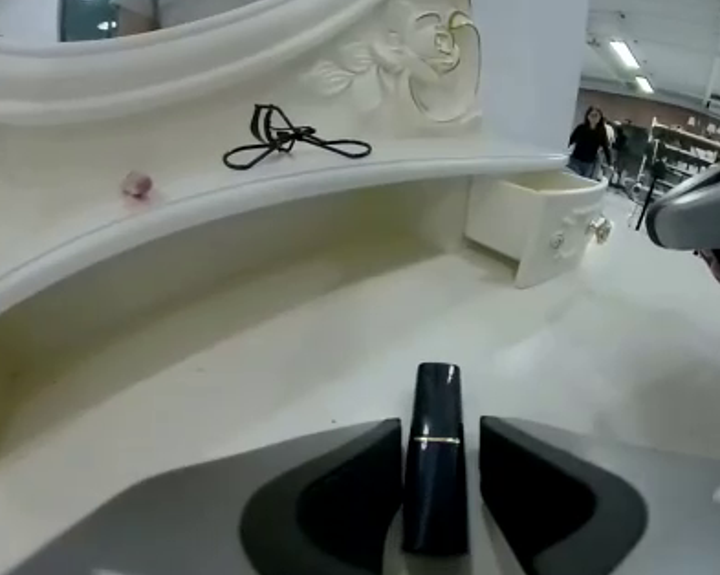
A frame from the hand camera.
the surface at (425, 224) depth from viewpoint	24.9 centimetres
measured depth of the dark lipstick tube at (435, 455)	9.3 centimetres
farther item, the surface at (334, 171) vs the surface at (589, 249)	The surface at (589, 249)
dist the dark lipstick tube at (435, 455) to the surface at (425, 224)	20.3 centimetres
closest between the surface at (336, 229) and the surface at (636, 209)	The surface at (336, 229)
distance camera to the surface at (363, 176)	14.2 centimetres
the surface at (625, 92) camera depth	215.8 centimetres
